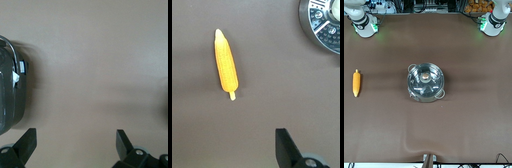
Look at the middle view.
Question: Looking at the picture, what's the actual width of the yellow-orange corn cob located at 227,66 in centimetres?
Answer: Around 5 centimeters

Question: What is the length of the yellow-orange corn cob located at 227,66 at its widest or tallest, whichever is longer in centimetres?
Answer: Around 21 centimeters

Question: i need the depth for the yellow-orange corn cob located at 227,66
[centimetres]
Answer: Around 58 centimeters

